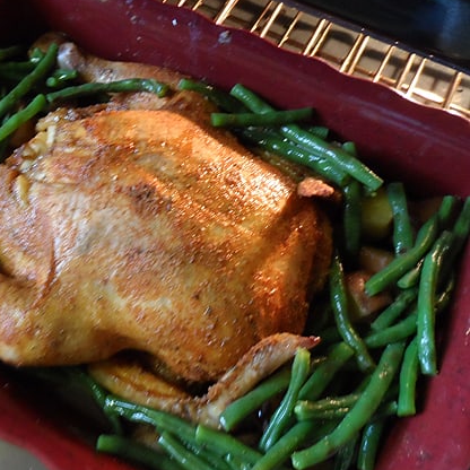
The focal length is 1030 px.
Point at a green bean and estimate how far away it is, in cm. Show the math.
Location: (312, 141)
Edge pixels: (232, 88), (380, 185)
Span in the image = √((380 − 232)² + (185 − 88)²) = 177 px
Actual span ≈ 10.0 cm
Depth = focal length × actual span ÷ span in the image = 1030 × 10.0 ÷ 177 = 58.2 cm
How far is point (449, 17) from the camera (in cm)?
50.0
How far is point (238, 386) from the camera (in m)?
0.520
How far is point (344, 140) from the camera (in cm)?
59.5
